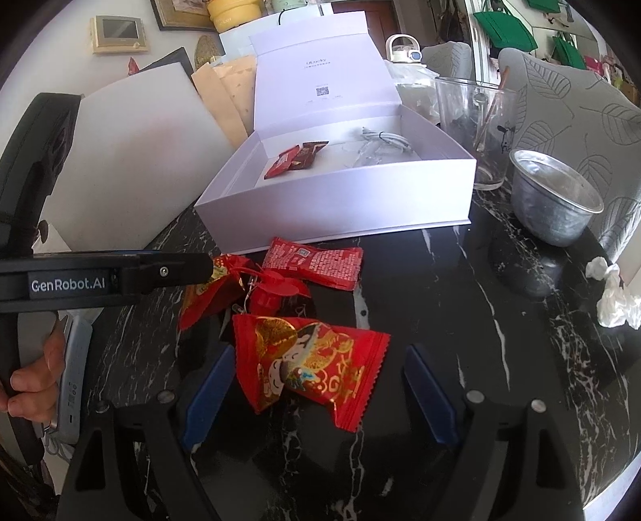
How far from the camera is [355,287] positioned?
0.164 m

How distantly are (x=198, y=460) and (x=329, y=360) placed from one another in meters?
0.104

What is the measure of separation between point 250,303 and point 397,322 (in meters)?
0.093

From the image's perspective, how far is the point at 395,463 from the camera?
84 millimetres

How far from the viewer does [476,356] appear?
4.38 inches

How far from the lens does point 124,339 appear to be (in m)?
0.177

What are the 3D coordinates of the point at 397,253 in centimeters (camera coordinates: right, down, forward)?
(5.7, -0.5, 17.7)

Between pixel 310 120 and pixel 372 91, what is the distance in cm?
10.6

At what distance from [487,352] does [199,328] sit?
0.197m

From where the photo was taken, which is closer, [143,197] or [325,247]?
[325,247]

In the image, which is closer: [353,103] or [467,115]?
[467,115]

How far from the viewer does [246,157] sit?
0.290 meters

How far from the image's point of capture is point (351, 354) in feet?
0.382

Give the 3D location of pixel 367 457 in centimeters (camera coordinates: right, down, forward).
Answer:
(2.3, 9.4, 9.0)

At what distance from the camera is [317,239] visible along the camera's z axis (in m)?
0.202

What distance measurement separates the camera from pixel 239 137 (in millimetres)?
378

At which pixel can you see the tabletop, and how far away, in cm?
(462, 321), 12.9 cm

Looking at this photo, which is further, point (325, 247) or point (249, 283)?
point (325, 247)

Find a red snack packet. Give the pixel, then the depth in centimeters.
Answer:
(311, 369), 10.6 centimeters
